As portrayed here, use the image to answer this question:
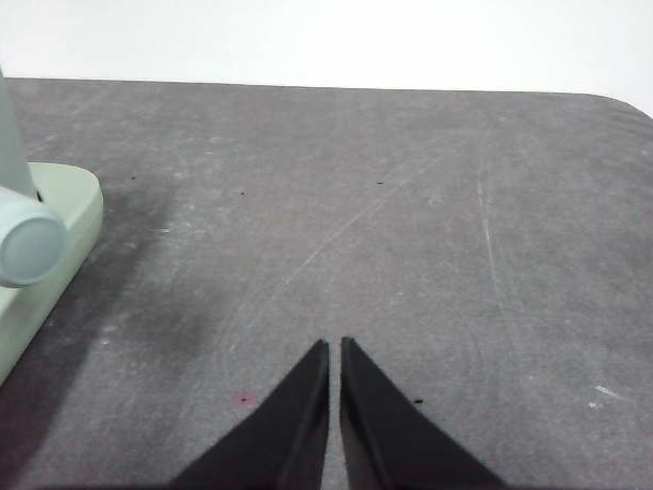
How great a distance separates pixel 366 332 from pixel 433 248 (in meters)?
0.104

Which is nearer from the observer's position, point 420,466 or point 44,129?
point 420,466

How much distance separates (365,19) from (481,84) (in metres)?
0.183

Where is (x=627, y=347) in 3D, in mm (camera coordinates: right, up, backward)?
(177, -60, -284)

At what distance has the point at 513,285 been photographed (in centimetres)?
32.9

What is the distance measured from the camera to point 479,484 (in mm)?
65

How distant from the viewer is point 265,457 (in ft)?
0.239

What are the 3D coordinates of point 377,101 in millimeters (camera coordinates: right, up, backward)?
(68, 190, -639)

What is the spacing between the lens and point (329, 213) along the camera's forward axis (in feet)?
1.308

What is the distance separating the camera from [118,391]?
0.817 ft

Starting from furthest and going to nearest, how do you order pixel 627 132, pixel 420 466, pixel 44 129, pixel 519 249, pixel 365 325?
pixel 627 132 > pixel 44 129 > pixel 519 249 > pixel 365 325 > pixel 420 466

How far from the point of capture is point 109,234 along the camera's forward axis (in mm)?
363

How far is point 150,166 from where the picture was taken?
46.0 cm

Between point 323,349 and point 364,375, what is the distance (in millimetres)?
18

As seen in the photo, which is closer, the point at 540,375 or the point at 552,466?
the point at 552,466

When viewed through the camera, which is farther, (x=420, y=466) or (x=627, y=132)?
(x=627, y=132)

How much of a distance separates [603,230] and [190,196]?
34.2cm

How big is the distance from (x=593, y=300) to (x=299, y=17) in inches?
19.79

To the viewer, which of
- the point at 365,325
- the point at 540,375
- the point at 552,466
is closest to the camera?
the point at 552,466

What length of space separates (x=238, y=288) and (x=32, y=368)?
11.9cm

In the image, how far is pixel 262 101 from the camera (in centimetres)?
61.9

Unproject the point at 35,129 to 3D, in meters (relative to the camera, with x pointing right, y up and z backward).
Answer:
(-0.309, 0.123, -0.521)

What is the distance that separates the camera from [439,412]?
0.244 m
